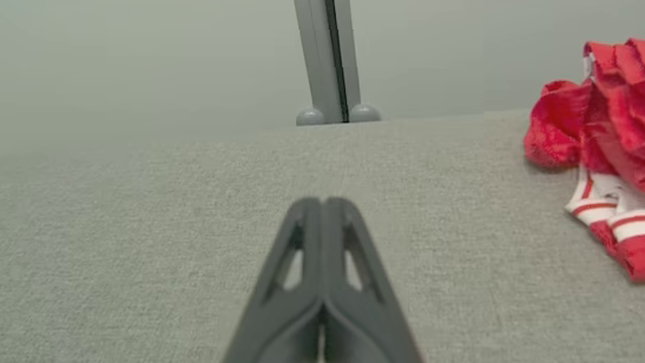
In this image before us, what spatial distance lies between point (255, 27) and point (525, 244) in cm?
51.2

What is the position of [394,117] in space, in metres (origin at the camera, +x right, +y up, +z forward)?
(0.094, 0.085, 0.756)

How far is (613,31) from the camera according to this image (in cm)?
65.7

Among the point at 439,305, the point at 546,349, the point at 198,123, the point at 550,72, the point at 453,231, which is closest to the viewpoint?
the point at 546,349

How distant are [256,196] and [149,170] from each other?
0.106m

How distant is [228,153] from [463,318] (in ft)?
0.787

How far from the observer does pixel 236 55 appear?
2.421ft

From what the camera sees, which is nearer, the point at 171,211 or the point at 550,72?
the point at 171,211

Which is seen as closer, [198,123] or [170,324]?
[170,324]

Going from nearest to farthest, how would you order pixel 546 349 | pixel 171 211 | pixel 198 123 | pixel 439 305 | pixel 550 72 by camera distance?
pixel 546 349 → pixel 439 305 → pixel 171 211 → pixel 550 72 → pixel 198 123

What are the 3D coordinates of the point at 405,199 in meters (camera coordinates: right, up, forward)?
(0.048, -0.010, 0.341)

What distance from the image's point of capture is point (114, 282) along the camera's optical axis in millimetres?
310

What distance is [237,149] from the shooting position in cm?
44.1

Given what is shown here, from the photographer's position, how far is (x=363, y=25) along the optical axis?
0.698 metres

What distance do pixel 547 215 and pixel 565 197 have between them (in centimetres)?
2.1

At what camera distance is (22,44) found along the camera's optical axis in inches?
30.34

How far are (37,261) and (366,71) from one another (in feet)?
1.599

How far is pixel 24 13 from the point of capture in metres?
0.746

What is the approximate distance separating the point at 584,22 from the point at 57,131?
0.716m

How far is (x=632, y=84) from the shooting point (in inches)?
11.19

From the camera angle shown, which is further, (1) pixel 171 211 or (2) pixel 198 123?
(2) pixel 198 123

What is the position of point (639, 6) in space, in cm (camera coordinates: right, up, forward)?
(35.6, 19.7, 64.1)

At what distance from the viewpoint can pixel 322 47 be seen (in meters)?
0.722
